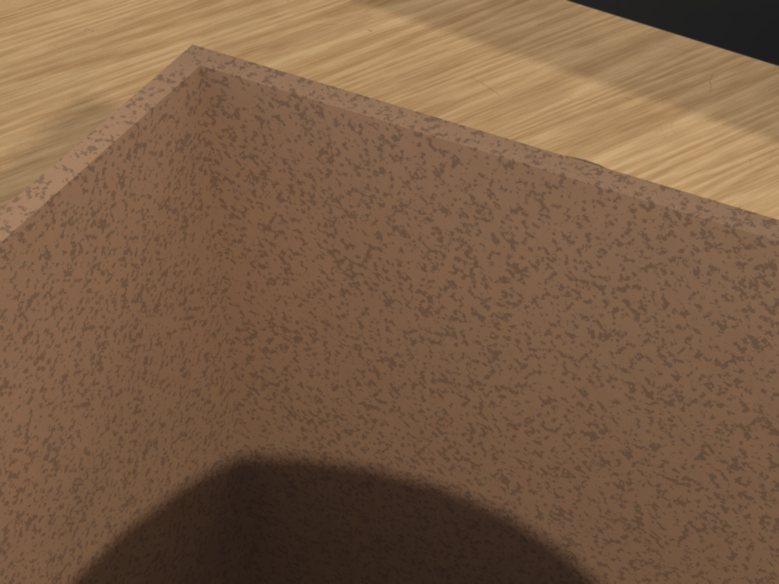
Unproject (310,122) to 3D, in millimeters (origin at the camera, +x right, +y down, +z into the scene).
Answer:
(-18, -38, 382)

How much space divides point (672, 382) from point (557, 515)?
0.206ft

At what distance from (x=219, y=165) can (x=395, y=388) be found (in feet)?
0.235

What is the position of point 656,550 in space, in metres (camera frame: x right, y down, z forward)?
(0.065, 0.063, 0.411)

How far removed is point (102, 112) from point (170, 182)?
1.245 ft

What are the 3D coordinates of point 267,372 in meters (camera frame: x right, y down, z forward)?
(-0.032, 0.021, 0.445)

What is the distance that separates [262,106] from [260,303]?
0.205 ft

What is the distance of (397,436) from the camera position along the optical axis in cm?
43.4

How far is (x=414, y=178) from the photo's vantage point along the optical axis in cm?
37.6

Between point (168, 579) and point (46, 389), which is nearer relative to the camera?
point (46, 389)

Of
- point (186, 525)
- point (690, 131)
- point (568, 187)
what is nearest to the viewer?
point (568, 187)

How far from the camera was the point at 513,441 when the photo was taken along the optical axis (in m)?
0.413

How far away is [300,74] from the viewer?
78.1 centimetres

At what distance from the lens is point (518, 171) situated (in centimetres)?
36.0

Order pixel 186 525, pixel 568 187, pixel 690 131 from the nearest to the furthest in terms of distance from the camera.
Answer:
1. pixel 568 187
2. pixel 186 525
3. pixel 690 131

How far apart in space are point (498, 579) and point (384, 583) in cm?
4.2

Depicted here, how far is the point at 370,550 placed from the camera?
1.543 ft

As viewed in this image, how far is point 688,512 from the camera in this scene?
1.304 ft

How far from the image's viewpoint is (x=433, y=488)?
1.443 ft

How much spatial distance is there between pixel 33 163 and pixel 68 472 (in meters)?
0.362

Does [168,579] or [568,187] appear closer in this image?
[568,187]

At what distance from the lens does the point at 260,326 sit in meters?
0.435

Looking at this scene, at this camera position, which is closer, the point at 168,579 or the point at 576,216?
the point at 576,216
